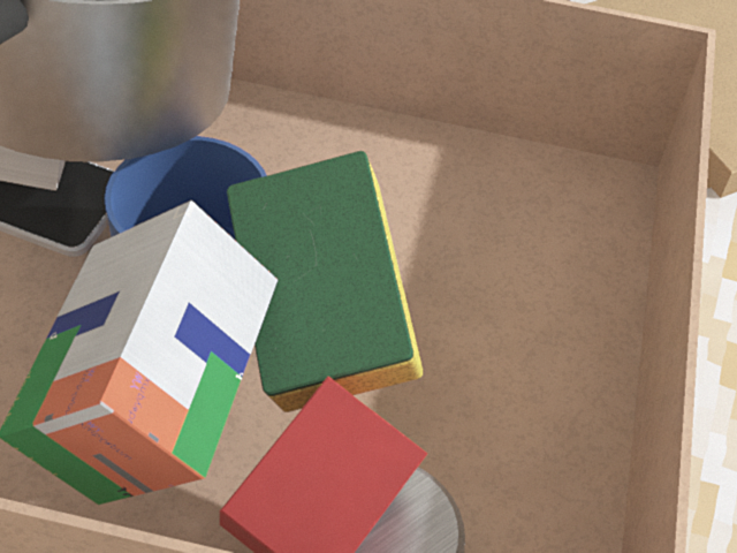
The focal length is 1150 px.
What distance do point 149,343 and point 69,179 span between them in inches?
10.86

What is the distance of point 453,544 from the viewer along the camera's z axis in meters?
0.56

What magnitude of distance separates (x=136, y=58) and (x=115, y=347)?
167 mm

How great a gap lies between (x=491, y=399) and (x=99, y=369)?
0.838 ft

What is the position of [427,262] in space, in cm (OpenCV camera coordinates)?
(3.7, -0.9, 71.7)

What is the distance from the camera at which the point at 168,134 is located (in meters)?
0.62

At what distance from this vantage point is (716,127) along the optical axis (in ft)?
2.55

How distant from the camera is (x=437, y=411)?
2.133 ft

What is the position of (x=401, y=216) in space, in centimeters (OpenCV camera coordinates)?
(2.1, -3.9, 74.0)

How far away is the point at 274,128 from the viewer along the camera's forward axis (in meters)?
0.78

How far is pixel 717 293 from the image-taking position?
0.72m

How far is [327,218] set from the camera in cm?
56.9

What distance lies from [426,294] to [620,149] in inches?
7.21

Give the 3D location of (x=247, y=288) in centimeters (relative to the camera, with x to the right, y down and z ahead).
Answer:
(-5.7, 0.6, 54.4)

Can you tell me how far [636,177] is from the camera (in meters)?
0.77

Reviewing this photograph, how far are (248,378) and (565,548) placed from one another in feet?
0.66

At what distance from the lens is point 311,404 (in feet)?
1.72
